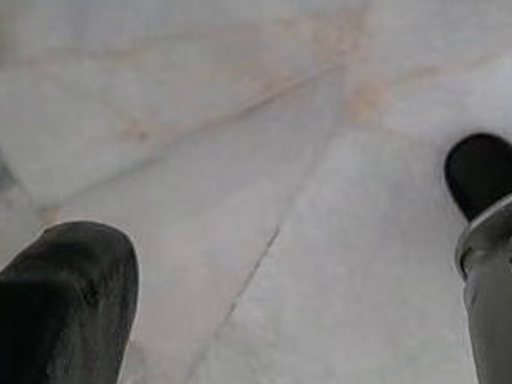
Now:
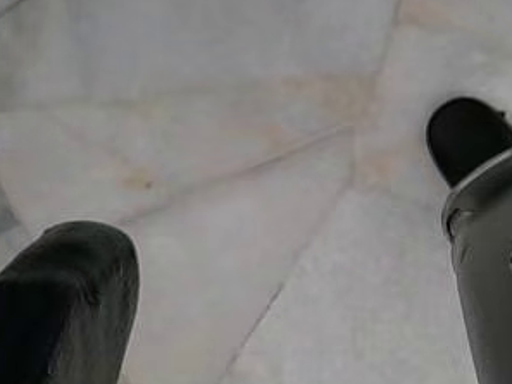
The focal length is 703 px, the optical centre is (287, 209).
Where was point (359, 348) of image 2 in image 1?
[359, 290]
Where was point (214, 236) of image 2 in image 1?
[209, 183]
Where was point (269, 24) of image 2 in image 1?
out of view
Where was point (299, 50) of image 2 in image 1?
out of view
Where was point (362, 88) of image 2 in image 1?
[351, 23]
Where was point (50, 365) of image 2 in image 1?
on the gripper
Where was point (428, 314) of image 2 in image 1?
[427, 251]
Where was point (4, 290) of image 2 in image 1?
on the gripper
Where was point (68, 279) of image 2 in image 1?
on the gripper
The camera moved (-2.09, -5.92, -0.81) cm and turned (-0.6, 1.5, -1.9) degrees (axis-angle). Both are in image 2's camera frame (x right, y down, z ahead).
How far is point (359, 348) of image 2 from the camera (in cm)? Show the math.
In image 1: (359, 290)
Lens distortion: small
Corrected for the turn = (359, 290) rotated by (0.6, -1.5, 1.9) degrees = (338, 284)
Parallax in y = 284 - 348 = -64 px
Pixels from centre = 284 - 209 = 75 px
Depth = (focal length * move down - pixels from centre * move ahead) / parallax = (703 * (-5.92) - 75 * (-0.81)) / (-64) = (-4161.76 - (-60.75)) / (-64) = -4101.01 / (-64) = 64.1 cm
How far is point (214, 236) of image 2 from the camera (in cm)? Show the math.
In image 1: (209, 183)
Lens distortion: small
Corrected for the turn = (209, 183) rotated by (0.6, -1.5, 1.9) degrees = (191, 173)
Parallax in y = 173 - 236 = -63 px
Pixels from centre = 173 - 209 = -36 px
Depth = (focal length * move down - pixels from centre * move ahead) / parallax = (703 * (-5.92) - (-36) * (-0.81)) / (-63) = (-4161.76 - 29.16) / (-63) = -4190.92 / (-63) = 66.5 cm
